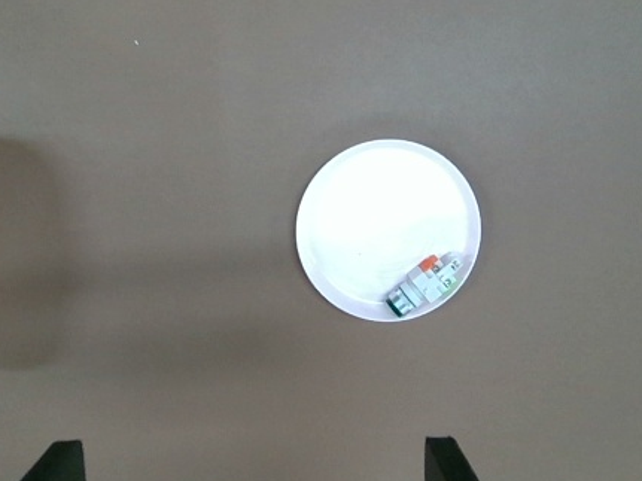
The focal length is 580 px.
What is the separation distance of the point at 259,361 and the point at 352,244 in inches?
6.36

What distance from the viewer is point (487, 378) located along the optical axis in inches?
24.38

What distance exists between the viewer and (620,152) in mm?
584

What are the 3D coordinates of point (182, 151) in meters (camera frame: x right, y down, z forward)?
(-0.144, -0.093, 0.594)

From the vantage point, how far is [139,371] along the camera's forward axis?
0.63 meters

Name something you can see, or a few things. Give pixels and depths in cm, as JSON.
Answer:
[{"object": "pink plate", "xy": [373, 221], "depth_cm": 59.4}]

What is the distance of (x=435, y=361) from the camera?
61.8cm

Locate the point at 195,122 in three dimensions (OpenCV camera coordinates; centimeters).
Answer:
(-12.9, -12.1, 58.9)

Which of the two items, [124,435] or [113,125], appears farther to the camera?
[124,435]

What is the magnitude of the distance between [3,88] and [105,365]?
1.037ft

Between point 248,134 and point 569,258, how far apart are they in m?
0.35

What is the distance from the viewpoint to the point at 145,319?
619 millimetres

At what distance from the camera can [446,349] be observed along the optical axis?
61.6 centimetres

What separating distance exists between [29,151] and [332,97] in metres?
0.33

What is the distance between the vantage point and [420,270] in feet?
1.92

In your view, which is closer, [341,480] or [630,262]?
[630,262]

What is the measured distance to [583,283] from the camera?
60.3 cm
